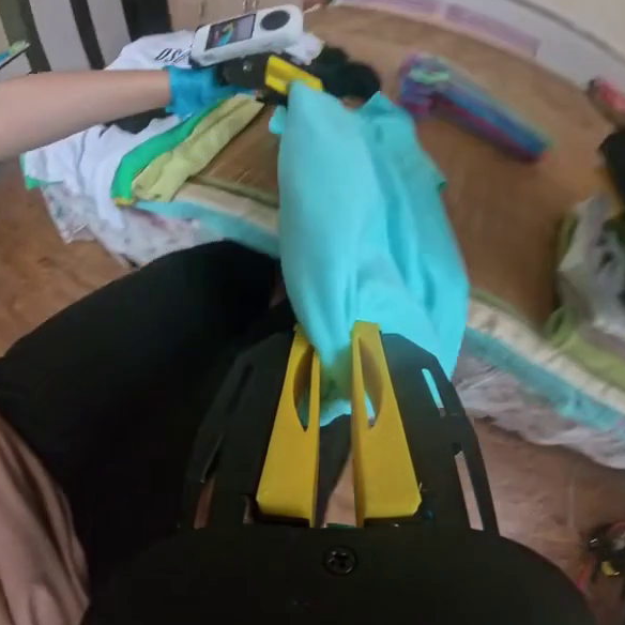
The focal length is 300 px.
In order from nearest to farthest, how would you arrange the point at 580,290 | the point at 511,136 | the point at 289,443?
the point at 289,443
the point at 580,290
the point at 511,136

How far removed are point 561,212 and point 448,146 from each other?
0.293 meters

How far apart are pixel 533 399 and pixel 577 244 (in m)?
0.285

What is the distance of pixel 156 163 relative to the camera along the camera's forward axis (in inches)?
17.83

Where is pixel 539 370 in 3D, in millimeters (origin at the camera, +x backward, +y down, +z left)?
(-362, 85, -341)

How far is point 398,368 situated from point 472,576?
0.064 metres

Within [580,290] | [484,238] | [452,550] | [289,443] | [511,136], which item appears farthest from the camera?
[511,136]

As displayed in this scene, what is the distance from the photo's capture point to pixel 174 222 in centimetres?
52.0

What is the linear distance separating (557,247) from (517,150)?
0.292m

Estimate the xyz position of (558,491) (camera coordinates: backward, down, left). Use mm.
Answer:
(-747, 670, -910)

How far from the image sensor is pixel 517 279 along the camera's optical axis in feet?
1.327

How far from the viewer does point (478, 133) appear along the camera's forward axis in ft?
1.939

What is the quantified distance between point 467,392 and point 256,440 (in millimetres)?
559

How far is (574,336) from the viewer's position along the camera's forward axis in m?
0.319

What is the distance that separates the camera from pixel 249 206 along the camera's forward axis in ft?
1.441

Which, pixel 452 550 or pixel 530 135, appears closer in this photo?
pixel 452 550

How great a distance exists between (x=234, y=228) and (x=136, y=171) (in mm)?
220

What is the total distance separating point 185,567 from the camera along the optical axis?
0.132 ft

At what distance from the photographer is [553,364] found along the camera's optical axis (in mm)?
353

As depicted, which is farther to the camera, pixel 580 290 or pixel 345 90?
pixel 345 90

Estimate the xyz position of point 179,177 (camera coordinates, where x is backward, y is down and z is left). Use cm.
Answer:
(-46.4, -23.3, 23.3)

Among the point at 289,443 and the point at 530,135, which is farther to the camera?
the point at 530,135

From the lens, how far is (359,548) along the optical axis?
0.044 metres
